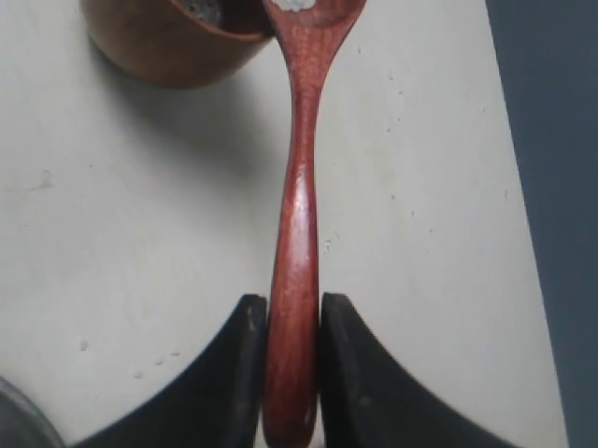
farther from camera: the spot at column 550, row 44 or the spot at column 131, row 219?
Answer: spot at column 550, row 44
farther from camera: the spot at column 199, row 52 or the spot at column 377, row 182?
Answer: spot at column 377, row 182
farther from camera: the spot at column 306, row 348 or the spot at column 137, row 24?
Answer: spot at column 137, row 24
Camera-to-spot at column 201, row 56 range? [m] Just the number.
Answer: 0.170
